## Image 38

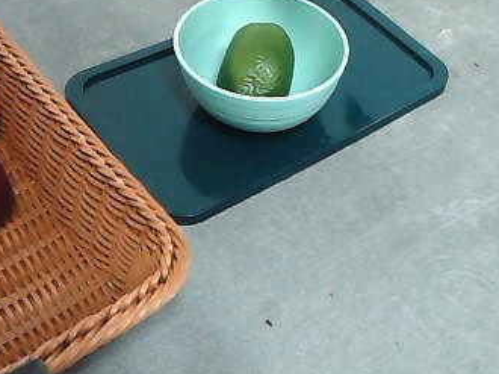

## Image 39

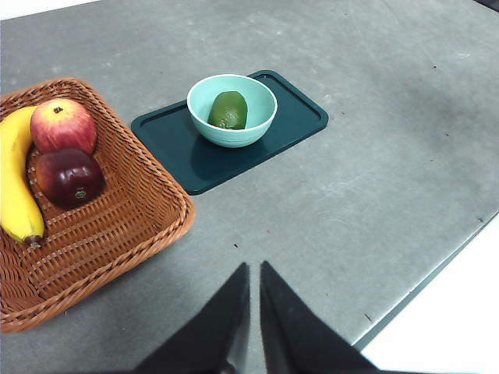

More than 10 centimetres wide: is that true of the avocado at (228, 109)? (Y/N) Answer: N
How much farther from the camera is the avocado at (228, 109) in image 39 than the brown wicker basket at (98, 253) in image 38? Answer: 7.1 centimetres
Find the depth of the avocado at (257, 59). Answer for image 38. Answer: 47.5 centimetres
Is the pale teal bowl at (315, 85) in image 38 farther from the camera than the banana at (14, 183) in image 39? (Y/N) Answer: Y
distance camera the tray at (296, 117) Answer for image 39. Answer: 54.5 centimetres
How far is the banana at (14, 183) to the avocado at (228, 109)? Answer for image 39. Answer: 25.9 centimetres
